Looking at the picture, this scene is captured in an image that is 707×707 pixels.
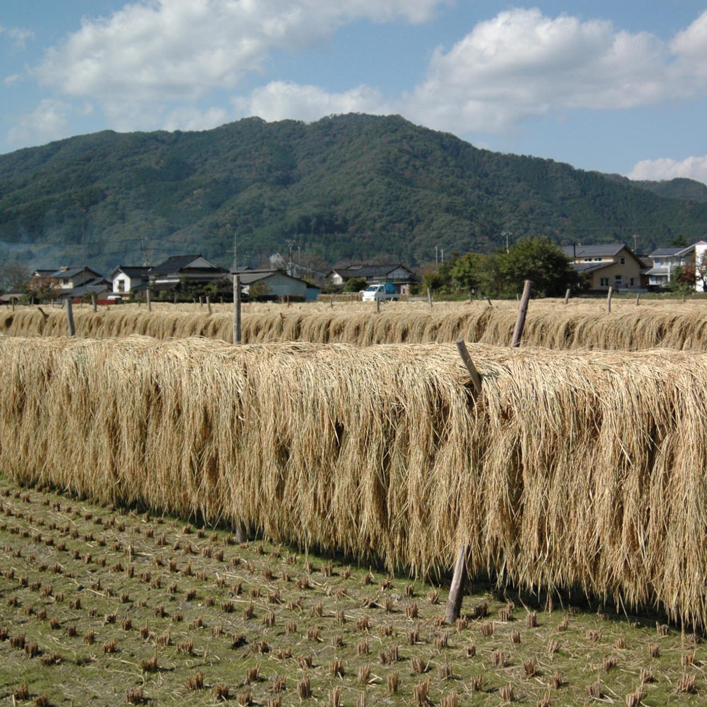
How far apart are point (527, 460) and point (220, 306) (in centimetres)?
2189

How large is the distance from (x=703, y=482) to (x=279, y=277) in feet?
189

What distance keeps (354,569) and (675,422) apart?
9.67 feet

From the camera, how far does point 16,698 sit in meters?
4.02

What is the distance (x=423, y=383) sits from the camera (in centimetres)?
555

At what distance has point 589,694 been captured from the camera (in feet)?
13.3

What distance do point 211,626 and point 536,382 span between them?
116 inches

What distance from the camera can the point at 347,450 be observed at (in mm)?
5922

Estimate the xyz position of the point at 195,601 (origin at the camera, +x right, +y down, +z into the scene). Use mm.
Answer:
(-1239, 1947, 5461)

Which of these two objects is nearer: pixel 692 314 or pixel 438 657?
pixel 438 657

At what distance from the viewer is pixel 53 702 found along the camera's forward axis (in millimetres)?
4000

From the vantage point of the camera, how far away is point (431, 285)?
199 feet

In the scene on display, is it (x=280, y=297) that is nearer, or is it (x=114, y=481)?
(x=114, y=481)

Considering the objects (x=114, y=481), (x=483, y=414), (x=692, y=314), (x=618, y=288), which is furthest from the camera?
(x=618, y=288)

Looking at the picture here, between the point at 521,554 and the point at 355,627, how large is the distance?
4.40ft

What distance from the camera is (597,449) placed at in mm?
4949

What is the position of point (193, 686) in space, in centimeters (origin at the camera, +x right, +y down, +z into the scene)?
(-96, 198, 414)

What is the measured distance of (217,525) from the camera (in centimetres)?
726

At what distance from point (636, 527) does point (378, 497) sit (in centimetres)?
202

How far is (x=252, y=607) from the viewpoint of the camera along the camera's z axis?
5219 millimetres

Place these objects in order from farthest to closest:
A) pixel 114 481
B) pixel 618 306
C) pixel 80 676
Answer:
pixel 618 306, pixel 114 481, pixel 80 676

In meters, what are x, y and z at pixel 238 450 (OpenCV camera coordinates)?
(-1.10, 0.93, 6.70)

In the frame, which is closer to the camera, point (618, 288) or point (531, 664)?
point (531, 664)
